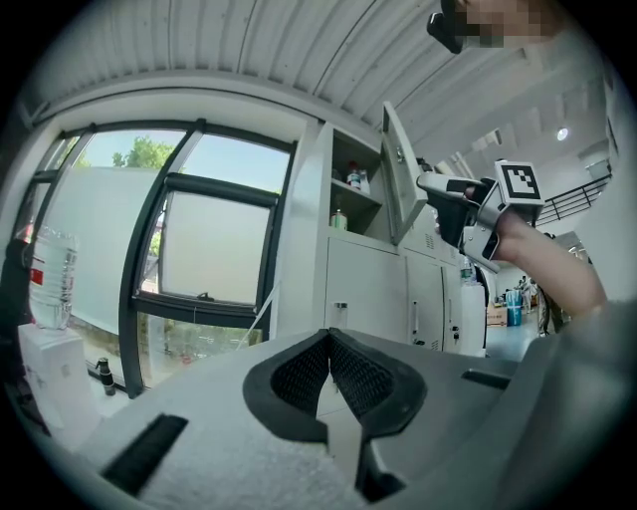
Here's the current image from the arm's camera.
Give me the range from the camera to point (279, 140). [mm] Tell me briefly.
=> The z-distance from the camera to point (279, 140) is 1192 mm.
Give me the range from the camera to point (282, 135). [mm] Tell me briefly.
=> The z-distance from the camera to point (282, 135) is 1142 mm.
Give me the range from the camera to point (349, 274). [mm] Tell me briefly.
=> The z-distance from the camera to point (349, 274) is 351 mm.
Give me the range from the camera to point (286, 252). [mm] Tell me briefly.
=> The z-distance from the camera to point (286, 252) is 636 mm.
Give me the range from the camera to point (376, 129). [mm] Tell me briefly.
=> The z-distance from the camera to point (376, 129) is 1287 mm.
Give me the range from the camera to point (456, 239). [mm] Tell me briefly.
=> The z-distance from the camera to point (456, 239) is 212 mm.
